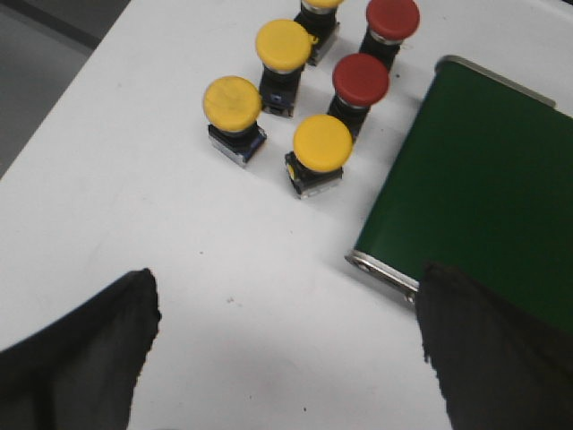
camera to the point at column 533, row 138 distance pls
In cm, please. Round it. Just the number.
30
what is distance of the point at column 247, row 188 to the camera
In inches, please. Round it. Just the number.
14
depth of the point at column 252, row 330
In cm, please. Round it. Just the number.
32
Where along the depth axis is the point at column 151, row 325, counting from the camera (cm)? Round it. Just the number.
11
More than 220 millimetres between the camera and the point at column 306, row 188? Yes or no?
yes
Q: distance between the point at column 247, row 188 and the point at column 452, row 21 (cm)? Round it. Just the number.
24
